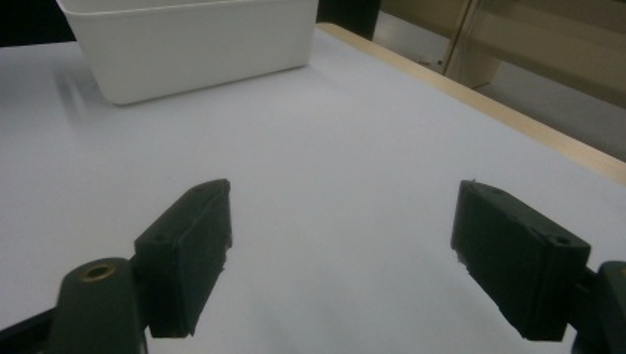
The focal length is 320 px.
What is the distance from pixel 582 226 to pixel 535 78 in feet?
7.91

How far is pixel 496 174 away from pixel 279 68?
28.6cm

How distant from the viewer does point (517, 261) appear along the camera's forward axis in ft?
0.24

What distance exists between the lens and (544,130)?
1.366ft

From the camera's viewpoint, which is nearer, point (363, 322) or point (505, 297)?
point (505, 297)

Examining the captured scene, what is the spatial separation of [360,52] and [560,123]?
5.914ft

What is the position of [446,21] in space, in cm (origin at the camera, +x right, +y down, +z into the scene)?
(68.3, -79.5, 161.2)

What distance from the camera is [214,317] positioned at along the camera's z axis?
0.614 ft

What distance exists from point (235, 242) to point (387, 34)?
2677 mm

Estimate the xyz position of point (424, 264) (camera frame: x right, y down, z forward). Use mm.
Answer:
(79, 61, 225)

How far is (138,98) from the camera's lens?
0.34 metres

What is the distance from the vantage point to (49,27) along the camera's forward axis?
1.901ft

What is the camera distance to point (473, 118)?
1.261 feet

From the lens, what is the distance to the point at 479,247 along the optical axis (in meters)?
0.09

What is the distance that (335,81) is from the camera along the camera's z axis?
1.404 feet

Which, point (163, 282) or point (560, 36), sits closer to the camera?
point (163, 282)

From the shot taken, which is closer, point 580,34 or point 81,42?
point 81,42

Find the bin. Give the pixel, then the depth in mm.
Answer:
(192,44), 340 mm
